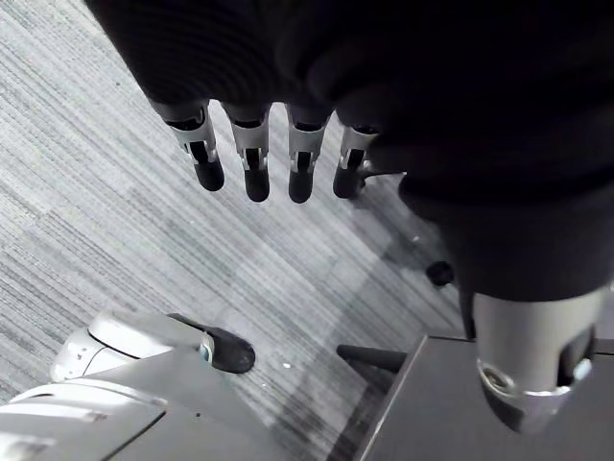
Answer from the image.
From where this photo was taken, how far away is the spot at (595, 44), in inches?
The camera is 1.4 inches from the spot at (595, 44).
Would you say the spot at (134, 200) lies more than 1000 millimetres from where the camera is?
No.
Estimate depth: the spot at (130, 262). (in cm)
It's about 54.0 centimetres away.
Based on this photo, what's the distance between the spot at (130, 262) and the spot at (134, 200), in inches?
Roughly 4.7 inches in a straight line.
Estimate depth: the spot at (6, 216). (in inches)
It's 19.0 inches away.
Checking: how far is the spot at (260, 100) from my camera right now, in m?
Its depth is about 0.079 metres.
